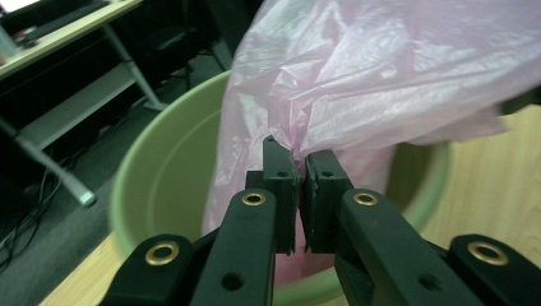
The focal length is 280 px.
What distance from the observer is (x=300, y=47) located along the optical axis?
16.4 centimetres

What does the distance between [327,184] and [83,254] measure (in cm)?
153.3

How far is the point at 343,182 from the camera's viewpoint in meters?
0.083

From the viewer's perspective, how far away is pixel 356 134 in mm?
104

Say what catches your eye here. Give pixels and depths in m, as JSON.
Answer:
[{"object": "pink bag", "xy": [383, 77], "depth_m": 0.116}]

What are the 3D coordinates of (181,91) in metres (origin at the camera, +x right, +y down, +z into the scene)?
(-0.660, -0.462, 2.061)

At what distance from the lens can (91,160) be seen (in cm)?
177.8

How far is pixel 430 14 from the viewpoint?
0.469 ft

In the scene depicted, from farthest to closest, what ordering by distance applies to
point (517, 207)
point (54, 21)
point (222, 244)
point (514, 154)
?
point (54, 21)
point (514, 154)
point (517, 207)
point (222, 244)

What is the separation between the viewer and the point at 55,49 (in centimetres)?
117.5

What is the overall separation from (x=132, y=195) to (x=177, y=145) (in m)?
0.070

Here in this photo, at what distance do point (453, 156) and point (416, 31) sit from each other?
0.987ft

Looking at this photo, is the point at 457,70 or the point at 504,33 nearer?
the point at 457,70

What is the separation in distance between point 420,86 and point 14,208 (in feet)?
6.083

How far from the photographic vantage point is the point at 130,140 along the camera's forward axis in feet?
5.990

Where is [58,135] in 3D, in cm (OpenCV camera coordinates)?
(-123.8, -10.1, 160.0)

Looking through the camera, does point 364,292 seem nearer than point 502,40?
Yes

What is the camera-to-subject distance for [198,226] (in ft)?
0.831
